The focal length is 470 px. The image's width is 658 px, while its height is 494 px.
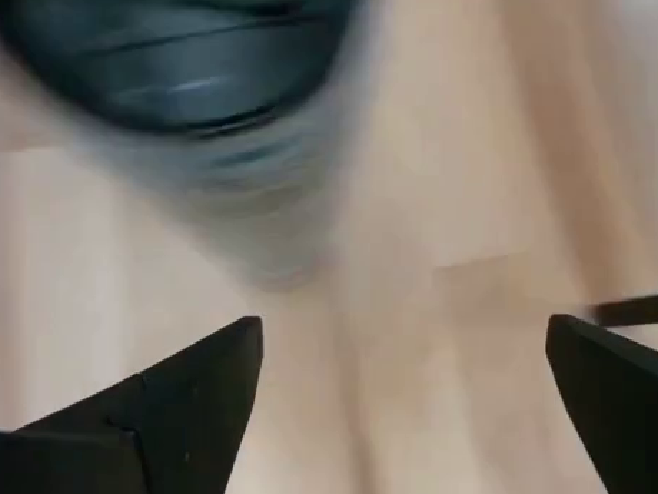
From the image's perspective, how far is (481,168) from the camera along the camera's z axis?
22.7cm

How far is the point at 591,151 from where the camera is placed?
0.233m

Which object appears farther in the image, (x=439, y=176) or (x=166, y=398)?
(x=439, y=176)

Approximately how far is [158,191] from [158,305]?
0.052 meters

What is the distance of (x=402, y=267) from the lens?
21.5 centimetres

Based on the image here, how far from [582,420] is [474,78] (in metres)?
0.195

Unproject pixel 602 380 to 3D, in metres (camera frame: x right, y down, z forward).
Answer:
(0.051, 0.025, 0.081)

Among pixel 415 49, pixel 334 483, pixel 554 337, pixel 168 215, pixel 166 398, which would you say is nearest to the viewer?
pixel 166 398

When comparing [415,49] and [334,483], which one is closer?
[334,483]

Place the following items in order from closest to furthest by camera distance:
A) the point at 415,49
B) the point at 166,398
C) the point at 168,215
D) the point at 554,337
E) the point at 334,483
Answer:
the point at 166,398, the point at 554,337, the point at 334,483, the point at 168,215, the point at 415,49

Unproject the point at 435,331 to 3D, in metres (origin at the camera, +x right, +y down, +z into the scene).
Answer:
(0.049, 0.039, 0.210)

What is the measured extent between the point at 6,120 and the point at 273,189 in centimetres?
12.2

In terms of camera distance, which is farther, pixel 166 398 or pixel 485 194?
pixel 485 194

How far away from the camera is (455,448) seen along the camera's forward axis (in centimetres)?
20.0

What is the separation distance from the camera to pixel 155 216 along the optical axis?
0.215 meters

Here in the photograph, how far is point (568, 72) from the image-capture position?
0.792 feet

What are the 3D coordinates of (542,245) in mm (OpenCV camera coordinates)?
(105, -1, 221)

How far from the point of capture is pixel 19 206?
0.213 metres

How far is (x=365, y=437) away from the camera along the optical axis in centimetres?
19.9

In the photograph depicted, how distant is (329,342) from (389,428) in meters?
0.045

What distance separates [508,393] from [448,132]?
5.06 inches

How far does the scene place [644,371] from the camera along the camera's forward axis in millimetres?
71

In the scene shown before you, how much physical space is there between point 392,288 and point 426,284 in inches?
0.65
